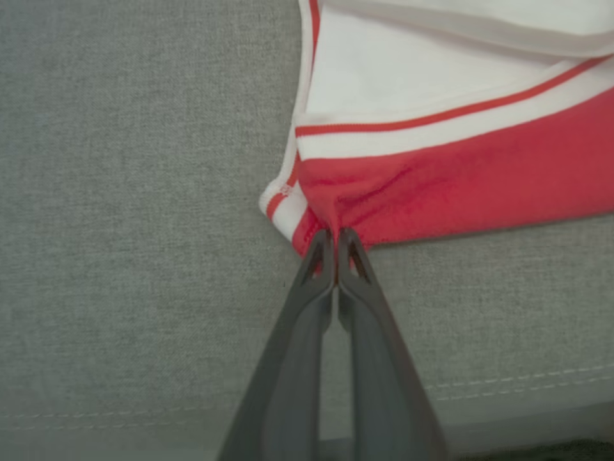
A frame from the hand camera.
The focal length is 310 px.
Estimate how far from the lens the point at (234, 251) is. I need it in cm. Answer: ~12.1 centimeters
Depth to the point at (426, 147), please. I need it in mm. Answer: ~111 millimeters
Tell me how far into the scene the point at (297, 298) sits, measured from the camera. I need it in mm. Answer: ~77 millimeters
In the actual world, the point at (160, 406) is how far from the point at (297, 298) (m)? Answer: ~0.085 meters
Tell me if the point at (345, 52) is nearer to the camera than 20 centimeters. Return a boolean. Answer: true
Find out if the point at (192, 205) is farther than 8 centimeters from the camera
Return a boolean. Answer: true
